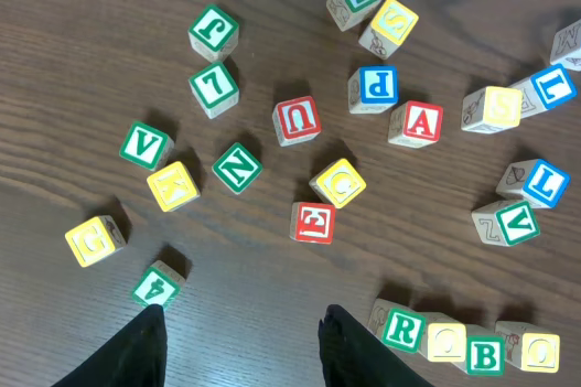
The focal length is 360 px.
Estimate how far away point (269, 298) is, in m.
0.306
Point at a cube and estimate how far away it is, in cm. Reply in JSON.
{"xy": [533, 181], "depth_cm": 28.3}
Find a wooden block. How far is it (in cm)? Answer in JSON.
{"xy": [95, 238], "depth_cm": 27.4}
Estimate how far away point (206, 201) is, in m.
0.307
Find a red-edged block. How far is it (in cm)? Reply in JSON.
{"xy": [296, 116], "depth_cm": 28.1}
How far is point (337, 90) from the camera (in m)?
0.313
